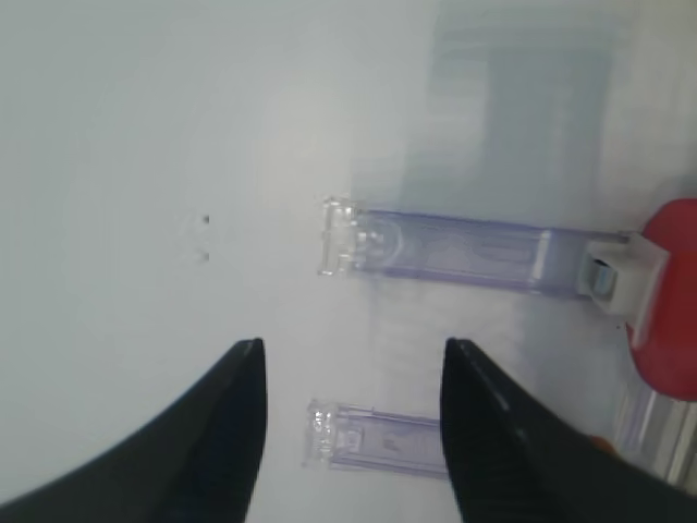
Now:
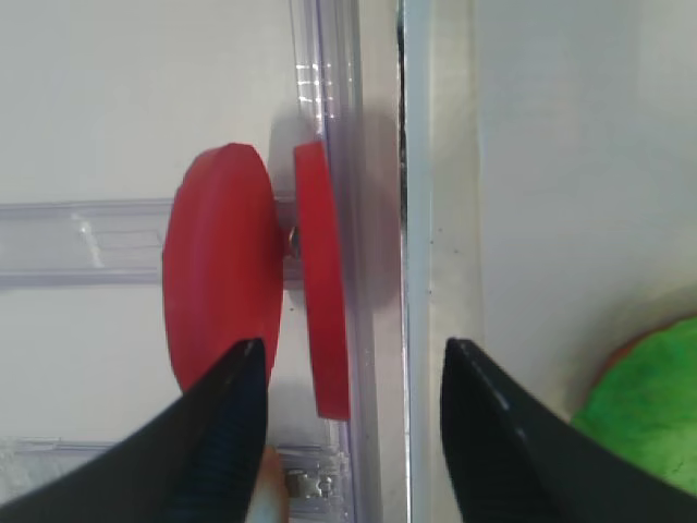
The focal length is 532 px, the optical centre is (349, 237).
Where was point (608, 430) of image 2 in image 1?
out of view
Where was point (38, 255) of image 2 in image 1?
[422, 254]
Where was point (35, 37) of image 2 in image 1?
[488, 88]
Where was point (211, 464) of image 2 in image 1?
on the gripper
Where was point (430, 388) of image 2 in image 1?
out of view
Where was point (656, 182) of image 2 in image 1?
out of view
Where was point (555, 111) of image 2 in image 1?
out of view
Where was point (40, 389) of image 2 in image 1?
[379, 364]
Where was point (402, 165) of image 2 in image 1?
out of view
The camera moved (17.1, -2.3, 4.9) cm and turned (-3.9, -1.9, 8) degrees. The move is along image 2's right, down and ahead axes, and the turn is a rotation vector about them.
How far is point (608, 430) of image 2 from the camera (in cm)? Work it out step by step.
In image 1: out of view, so can't triangulate
Depth by eye ≈ 19.1 cm
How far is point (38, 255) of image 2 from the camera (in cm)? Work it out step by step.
In image 1: (422, 254)
Lens distortion: small
Without the rotation = (422, 254) rotated by (3.9, 1.9, -8) degrees = (439, 206)
Parallax in x = 439 - 38 = 401 px
Pixels from centre = 439 - 349 = 90 px
Depth = (focal length * move right - pixels from centre * move ahead) / parallax = (532 * 17.1 - 90 * 4.9) / 401 = (9097.2 - 441) / 401 = 8656.2 / 401 = 21.6 cm
